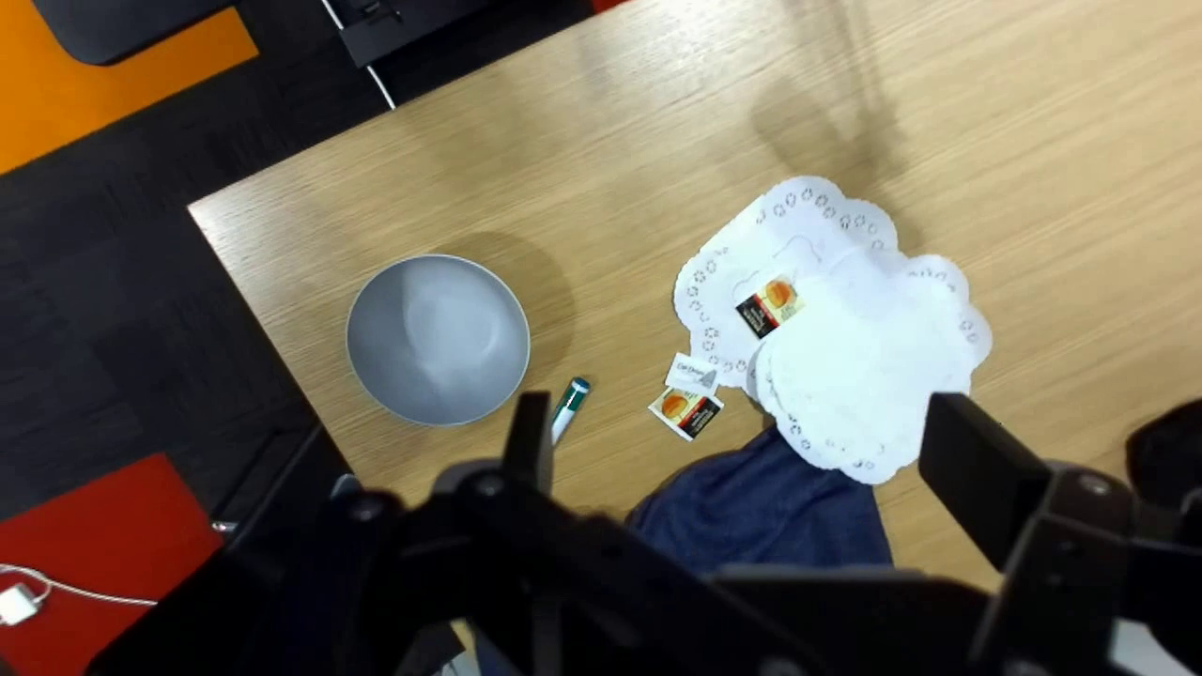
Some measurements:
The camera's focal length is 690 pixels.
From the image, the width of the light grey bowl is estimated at 17 cm.
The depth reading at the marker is 72 cm.
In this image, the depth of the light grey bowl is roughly 70 cm.
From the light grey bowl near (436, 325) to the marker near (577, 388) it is 16 cm.
